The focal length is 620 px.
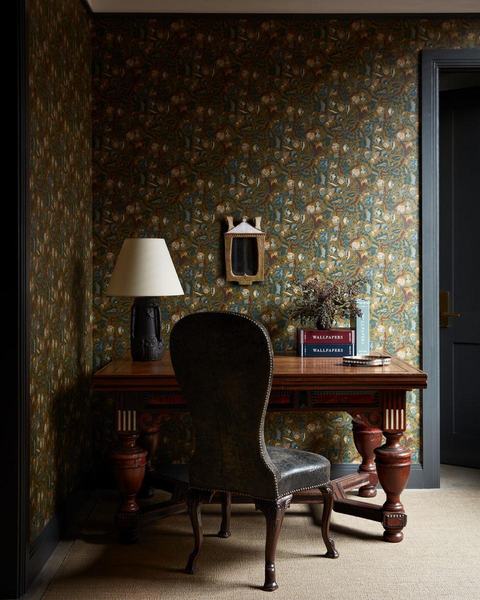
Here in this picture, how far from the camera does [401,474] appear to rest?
2877mm

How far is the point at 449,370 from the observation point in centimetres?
420

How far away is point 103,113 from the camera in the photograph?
3.62 metres

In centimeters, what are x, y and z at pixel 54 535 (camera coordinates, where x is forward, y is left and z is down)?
(282, 85, 108)

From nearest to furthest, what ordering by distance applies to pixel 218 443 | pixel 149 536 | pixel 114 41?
pixel 218 443 < pixel 149 536 < pixel 114 41

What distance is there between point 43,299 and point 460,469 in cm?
292

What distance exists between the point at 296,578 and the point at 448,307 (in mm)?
2296

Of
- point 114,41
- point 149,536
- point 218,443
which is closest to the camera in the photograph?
point 218,443

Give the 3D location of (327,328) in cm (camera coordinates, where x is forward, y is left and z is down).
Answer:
(335, -47, 15)

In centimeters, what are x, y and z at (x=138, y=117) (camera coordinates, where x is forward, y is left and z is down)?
(362, 60, -107)

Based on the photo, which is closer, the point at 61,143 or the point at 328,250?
the point at 61,143

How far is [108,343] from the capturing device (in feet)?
12.0

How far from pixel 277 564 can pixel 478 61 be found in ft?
9.76

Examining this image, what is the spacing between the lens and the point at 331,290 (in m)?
3.35

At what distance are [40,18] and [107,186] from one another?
111cm

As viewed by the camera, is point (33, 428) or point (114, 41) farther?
point (114, 41)

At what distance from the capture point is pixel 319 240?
12.0 ft

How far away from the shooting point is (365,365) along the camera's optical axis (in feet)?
9.89

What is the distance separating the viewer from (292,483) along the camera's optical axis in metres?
2.48

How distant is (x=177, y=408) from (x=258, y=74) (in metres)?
2.02

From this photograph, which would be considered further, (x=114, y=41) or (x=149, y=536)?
(x=114, y=41)

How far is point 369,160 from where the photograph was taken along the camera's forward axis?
12.0ft

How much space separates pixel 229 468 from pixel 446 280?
238cm
